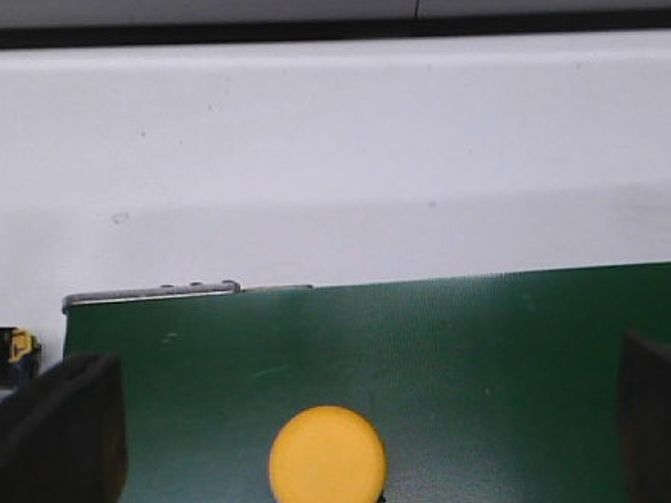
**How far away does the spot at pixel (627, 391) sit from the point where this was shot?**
10.7 centimetres

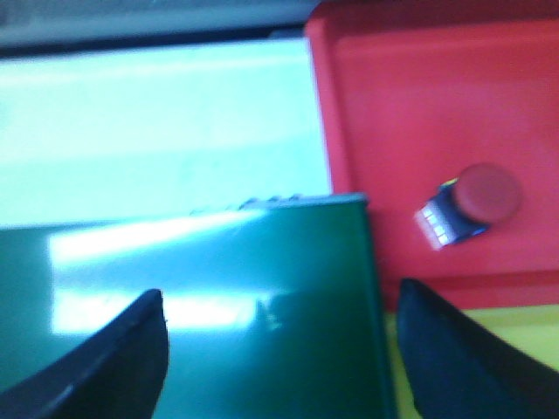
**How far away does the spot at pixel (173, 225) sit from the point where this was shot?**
26.7 centimetres

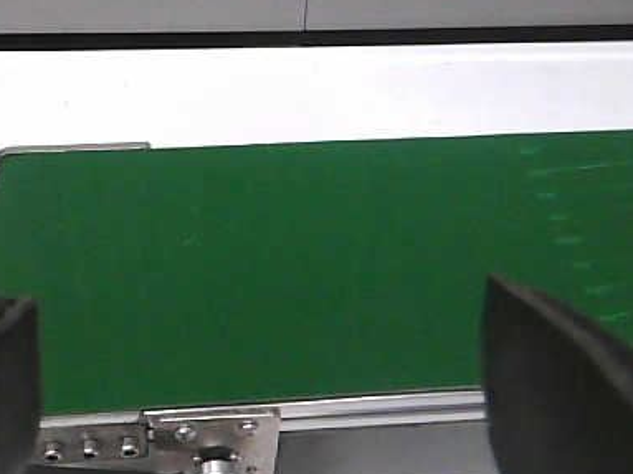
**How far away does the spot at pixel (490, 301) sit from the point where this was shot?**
12.2 centimetres

